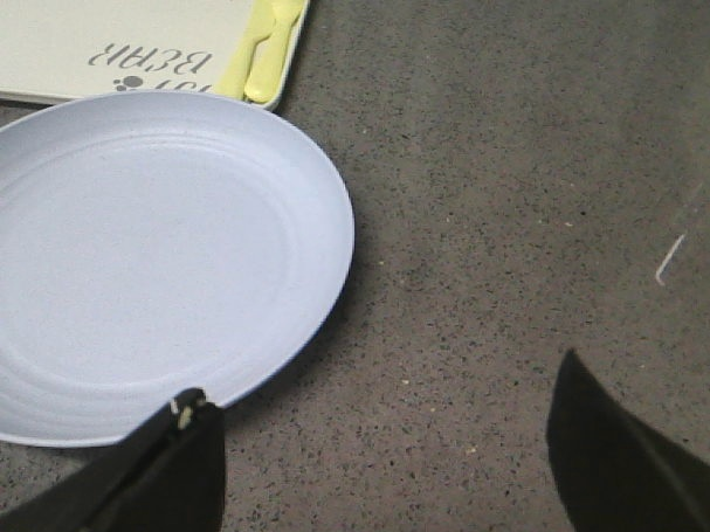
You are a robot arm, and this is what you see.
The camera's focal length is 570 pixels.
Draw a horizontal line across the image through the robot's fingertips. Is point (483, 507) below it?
yes
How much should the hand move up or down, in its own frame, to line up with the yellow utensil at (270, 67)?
59 millimeters up
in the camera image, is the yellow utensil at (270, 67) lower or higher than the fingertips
higher
